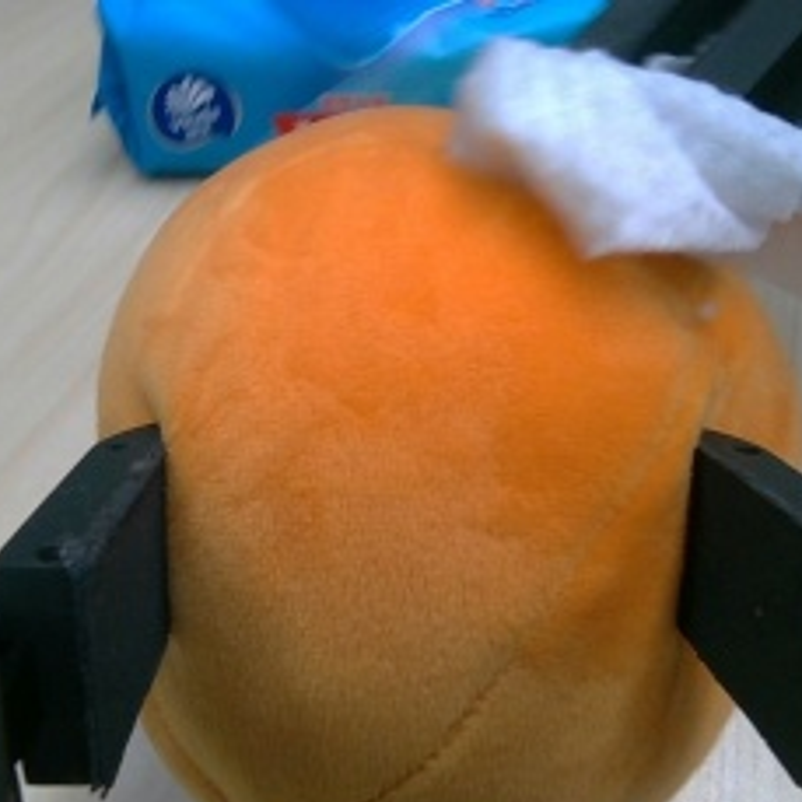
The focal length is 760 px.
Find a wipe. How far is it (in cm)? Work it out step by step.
Position in the image: (670, 169)
Edge pixels: (668, 249), (695, 83)
Apparent span = √((695 − 668)² + (249 − 83)²) = 168 px
True span ≈ 1.9 cm
Depth = focal length × true span ÷ apparent span = 760 × 1.9 ÷ 168 = 8.6 cm
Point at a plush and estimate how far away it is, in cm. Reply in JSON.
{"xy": [432, 393], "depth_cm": 7.8}
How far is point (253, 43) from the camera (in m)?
0.274
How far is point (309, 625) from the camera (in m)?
0.077
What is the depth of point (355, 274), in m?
0.082
